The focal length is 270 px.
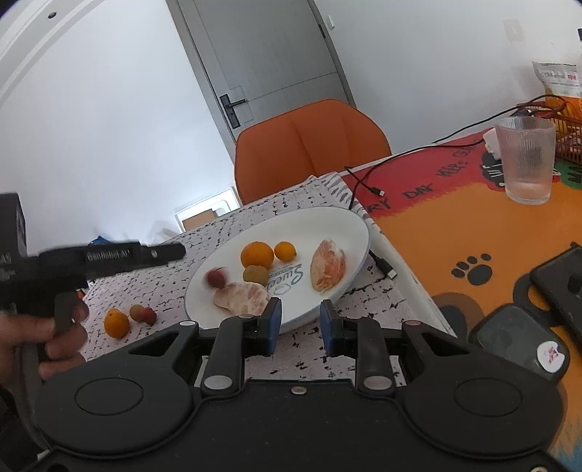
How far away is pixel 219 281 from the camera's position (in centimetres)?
30.2

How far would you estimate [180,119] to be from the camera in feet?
5.027

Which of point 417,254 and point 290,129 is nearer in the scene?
point 417,254

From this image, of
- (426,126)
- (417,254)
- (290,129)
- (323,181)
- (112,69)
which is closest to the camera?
(417,254)

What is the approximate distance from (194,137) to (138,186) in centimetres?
55.1

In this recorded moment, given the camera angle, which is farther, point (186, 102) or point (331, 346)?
point (186, 102)

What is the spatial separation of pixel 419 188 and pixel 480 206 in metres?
0.114

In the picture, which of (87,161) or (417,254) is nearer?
(417,254)

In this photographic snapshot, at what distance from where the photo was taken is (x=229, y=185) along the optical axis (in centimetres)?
178.4

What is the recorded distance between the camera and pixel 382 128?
4.553ft

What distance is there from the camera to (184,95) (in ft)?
4.815

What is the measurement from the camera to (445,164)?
43.2 cm

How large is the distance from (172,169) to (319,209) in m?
1.662

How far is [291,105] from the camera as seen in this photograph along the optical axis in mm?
1595

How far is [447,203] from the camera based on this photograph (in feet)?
1.071

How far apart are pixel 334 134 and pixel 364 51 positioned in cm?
73.0

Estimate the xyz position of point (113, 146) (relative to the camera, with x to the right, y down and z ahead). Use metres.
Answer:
(-1.316, -0.660, 1.517)

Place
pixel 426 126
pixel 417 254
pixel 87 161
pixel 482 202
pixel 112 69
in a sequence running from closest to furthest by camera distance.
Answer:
pixel 417 254 < pixel 482 202 < pixel 426 126 < pixel 112 69 < pixel 87 161

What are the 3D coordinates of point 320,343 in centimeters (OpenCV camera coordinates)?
(1.8, 8.5, 21.1)

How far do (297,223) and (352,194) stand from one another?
10.9 cm

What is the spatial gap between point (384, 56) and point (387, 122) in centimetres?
39.1

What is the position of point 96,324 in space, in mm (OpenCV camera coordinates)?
(-350, 148, 357)

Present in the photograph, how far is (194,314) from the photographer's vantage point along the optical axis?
0.806 feet
